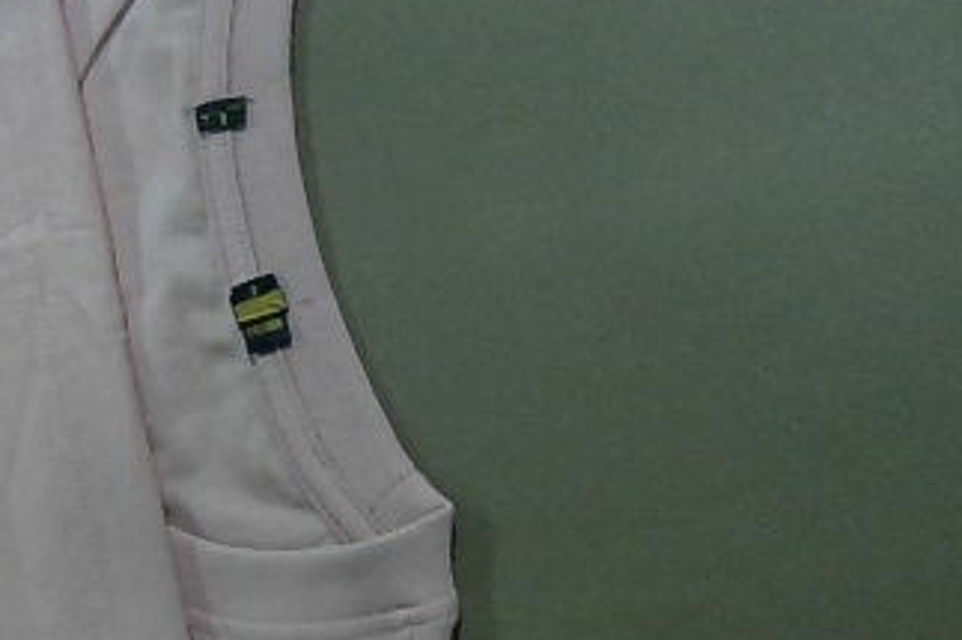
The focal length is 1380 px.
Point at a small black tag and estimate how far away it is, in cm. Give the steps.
Position in the image: (260, 302)
Edge pixels: (250, 279), (277, 349)
Apparent size = √((277 - 250)² + (349 - 279)²) = 75 px
Real size ≈ 1.7 cm
Distance from the camera = focal length · real size / apparent size = 1380 · 1.7 / 75 = 31.3 cm
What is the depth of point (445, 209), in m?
0.31
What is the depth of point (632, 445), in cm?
28.8
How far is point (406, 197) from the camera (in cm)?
31.1
